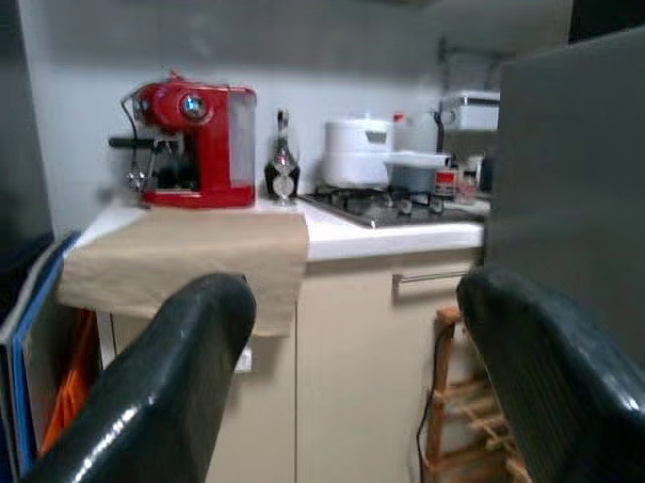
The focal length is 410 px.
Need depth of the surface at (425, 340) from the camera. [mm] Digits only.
818
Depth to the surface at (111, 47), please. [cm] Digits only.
94.6
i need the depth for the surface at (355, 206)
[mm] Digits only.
907
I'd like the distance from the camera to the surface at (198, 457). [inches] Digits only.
2.7
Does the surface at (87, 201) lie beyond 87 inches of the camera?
no
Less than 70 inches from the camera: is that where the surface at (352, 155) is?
yes
